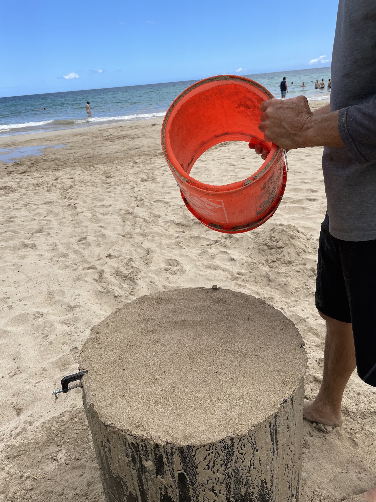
Input: The black metal c-clamp at column 68, row 381 closer than 0.55 m to the lens? Reply YES or NO.
Output: NO
Input: Say whether the surface at column 355, row 23 is located less than 0.3 m from the camera that shot this. Reply YES or NO.
Output: NO
Input: How much distance separates the camera from the surface at column 351, row 236? Give it in m. Roughly is fine.
Output: 0.79 m
